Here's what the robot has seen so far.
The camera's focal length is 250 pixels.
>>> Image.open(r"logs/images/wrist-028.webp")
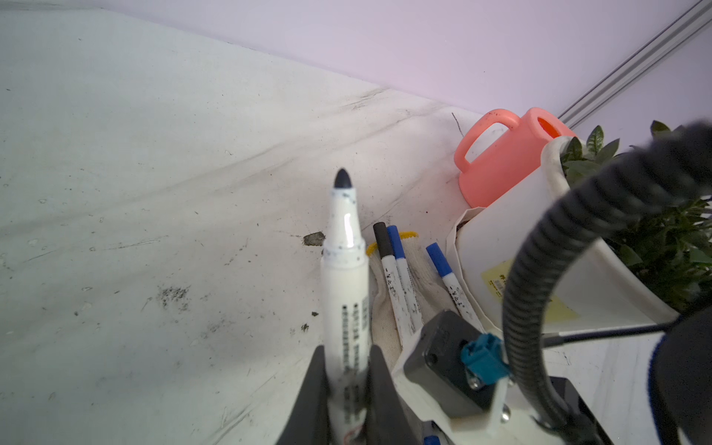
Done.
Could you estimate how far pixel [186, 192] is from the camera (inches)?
8.6 inches
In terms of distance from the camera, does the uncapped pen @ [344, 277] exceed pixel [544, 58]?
no
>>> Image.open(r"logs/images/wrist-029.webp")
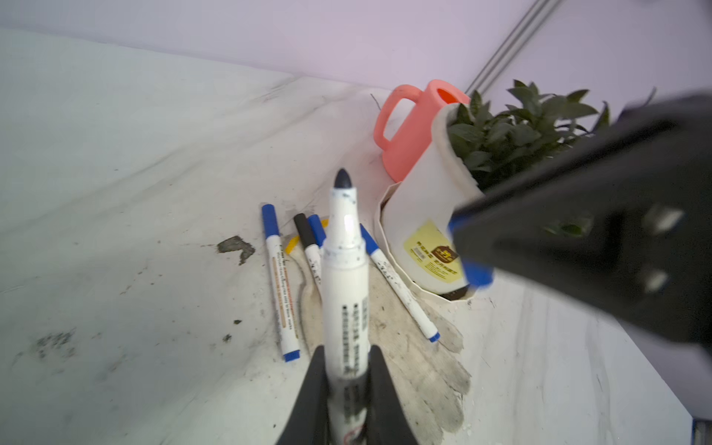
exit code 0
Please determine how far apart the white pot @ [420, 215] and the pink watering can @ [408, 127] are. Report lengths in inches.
6.2 inches
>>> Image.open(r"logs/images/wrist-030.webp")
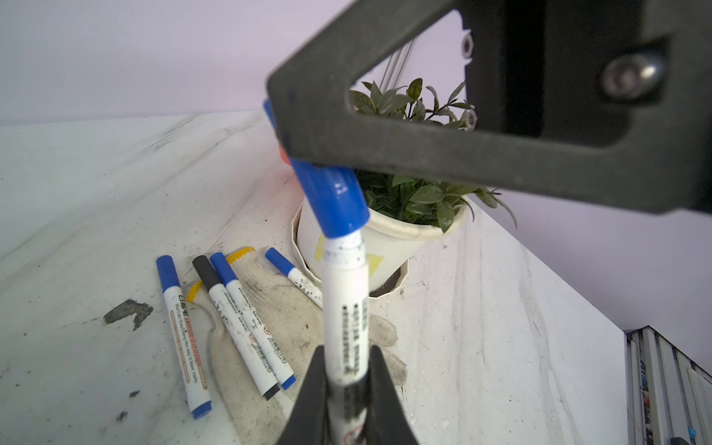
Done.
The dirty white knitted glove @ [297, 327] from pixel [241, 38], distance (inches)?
15.8 inches
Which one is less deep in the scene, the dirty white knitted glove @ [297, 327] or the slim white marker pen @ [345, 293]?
the slim white marker pen
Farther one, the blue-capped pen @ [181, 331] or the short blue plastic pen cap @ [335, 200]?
the blue-capped pen
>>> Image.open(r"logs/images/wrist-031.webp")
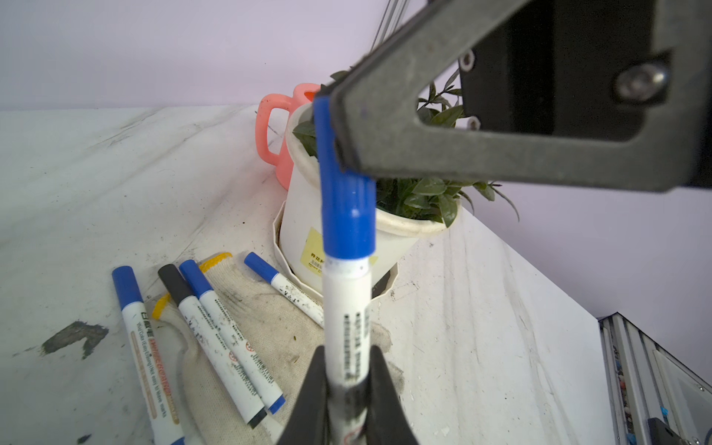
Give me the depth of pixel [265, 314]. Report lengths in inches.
9.1 inches
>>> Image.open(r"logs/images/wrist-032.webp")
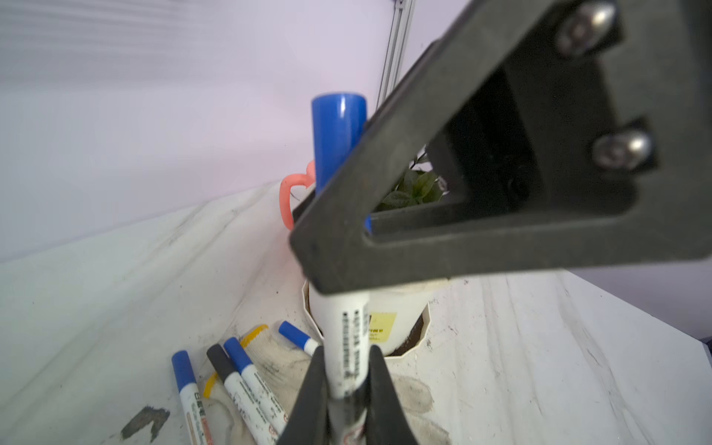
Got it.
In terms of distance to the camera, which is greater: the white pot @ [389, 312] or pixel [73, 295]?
pixel [73, 295]
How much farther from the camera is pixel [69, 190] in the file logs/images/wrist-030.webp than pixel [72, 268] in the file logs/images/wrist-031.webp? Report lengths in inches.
2.4 inches
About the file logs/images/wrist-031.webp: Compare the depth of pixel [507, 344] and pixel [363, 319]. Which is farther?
pixel [507, 344]
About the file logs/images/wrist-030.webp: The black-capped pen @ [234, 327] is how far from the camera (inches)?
8.5 inches
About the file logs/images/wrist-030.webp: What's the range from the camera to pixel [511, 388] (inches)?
11.6 inches
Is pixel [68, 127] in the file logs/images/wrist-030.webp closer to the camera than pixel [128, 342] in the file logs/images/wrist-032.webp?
no
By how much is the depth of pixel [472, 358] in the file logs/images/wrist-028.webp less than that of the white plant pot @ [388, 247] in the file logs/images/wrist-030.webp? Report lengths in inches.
3.9 inches
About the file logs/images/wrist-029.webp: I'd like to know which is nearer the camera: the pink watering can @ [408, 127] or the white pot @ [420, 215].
the white pot
